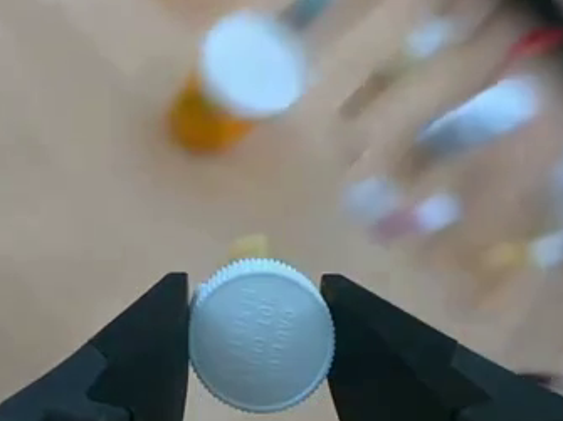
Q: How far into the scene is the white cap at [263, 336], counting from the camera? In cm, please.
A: I'd say 9.5 centimeters.
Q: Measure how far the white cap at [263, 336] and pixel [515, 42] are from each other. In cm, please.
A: roughly 63.6 centimeters
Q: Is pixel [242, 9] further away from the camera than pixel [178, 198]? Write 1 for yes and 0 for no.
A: 1
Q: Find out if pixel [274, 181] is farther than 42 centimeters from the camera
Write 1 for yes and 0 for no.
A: 0
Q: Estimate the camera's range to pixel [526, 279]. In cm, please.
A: Roughly 57.0 centimeters from the viewpoint.
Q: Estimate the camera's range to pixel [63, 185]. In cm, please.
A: Pixel [63, 185] sits about 24.1 centimeters away.
